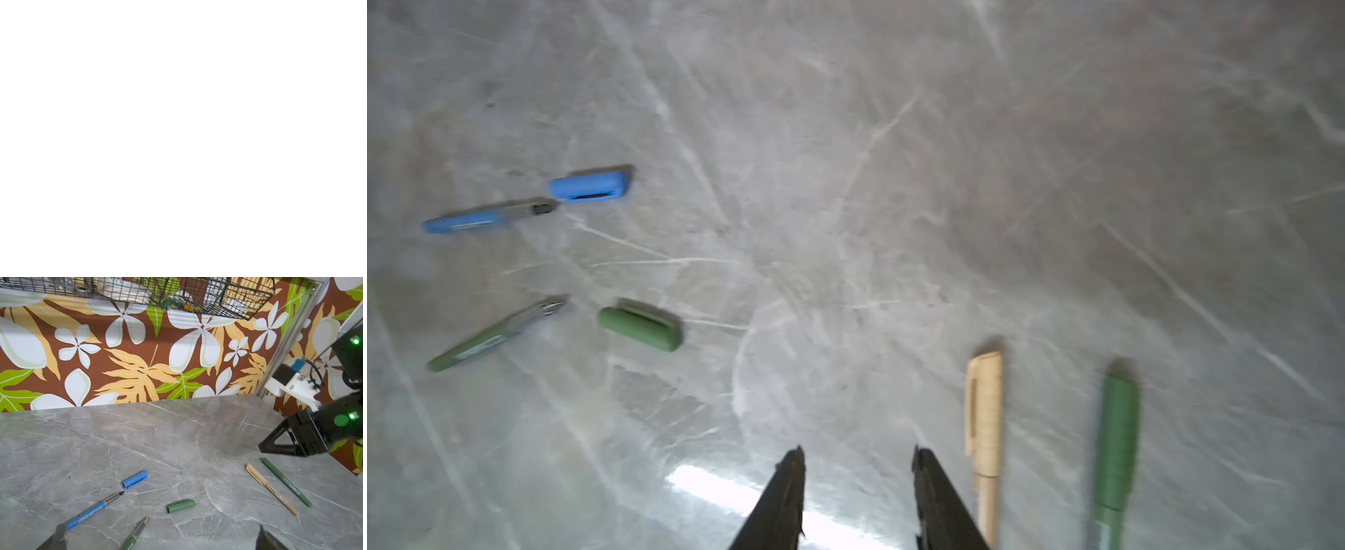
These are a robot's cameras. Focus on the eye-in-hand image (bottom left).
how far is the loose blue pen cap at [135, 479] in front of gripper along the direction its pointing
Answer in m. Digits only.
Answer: 0.247
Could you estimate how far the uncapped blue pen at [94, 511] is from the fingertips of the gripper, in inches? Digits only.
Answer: 10.7
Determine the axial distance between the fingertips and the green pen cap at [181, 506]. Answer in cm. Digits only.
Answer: 20.7
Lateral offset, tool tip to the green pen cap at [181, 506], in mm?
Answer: 40 right
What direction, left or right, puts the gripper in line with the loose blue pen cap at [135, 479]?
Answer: left
